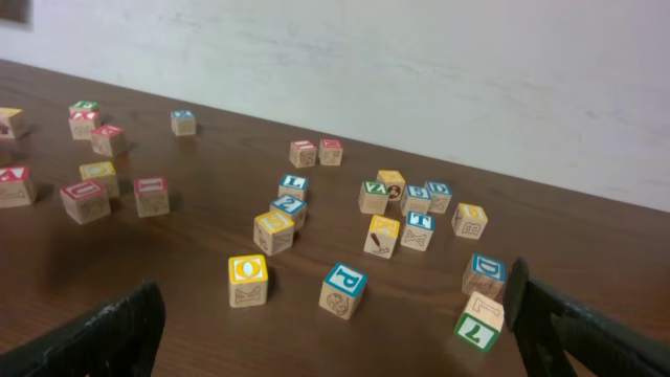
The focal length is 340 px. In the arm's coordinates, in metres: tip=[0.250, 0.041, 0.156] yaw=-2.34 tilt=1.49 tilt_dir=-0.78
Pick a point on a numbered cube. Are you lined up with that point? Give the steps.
Numbered cube: pixel (477, 329)
Spot straight below the gripper: below the image
Error right in the image: about 0.142 m
Error up in the image: about 0.122 m
Image right, in the arm's axes = (cos(yaw), sin(yaw)) = (cos(-2.34), sin(-2.34)) = (-0.696, -0.718)
Image up, in the arm's axes = (-sin(yaw), cos(yaw)) = (0.718, -0.696)
Move = error right * image right + error up * image up = 0.142 * (-0.696, -0.718) + 0.122 * (0.718, -0.696) = (-0.011, -0.187) m
Goal = tip + move = (0.250, 0.041) + (-0.011, -0.187) = (0.239, -0.146) m
Distance to move = sqrt((-0.011)^2 + (-0.187)^2) = 0.187 m
Lined up (within 0.02 m)? 0.187 >= 0.02, so no
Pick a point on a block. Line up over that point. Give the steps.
Block: pixel (342, 287)
Spot straight below the gripper: below the image
Error right in the image: about 0.026 m
Error up in the image: about 0.136 m
Image right, in the arm's axes = (cos(yaw), sin(yaw)) = (cos(-2.34), sin(-2.34)) = (-0.696, -0.718)
Image up, in the arm's axes = (-sin(yaw), cos(yaw)) = (0.718, -0.696)
Move = error right * image right + error up * image up = 0.026 * (-0.696, -0.718) + 0.136 * (0.718, -0.696) = (0.080, -0.113) m
Goal = tip + move = (0.250, 0.041) + (0.080, -0.113) = (0.330, -0.072) m
Distance to move = sqrt(0.080^2 + (-0.113)^2) = 0.138 m
Already lined up (within 0.02 m)? 0.138 >= 0.02, so no
